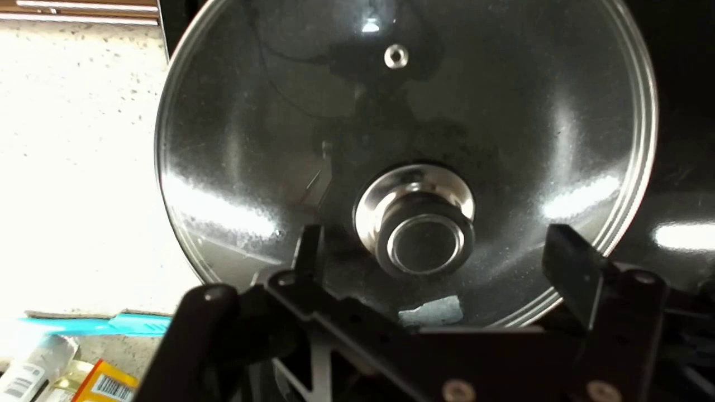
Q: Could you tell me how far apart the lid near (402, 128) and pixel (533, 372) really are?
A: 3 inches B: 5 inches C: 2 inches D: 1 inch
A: B: 5 inches
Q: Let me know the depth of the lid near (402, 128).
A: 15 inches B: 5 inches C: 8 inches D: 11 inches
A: C: 8 inches
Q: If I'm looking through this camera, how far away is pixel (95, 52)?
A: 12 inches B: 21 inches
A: A: 12 inches
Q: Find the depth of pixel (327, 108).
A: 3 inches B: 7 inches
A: B: 7 inches
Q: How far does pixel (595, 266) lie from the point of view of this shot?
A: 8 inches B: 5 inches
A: B: 5 inches
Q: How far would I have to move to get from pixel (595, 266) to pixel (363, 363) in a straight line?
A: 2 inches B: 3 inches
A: B: 3 inches
